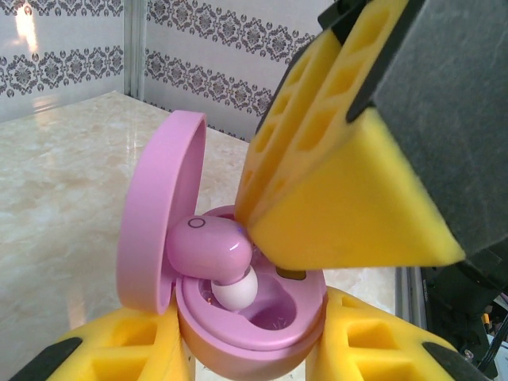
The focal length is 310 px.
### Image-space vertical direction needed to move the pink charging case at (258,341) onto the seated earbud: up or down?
up

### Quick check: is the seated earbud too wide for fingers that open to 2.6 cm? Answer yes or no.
No

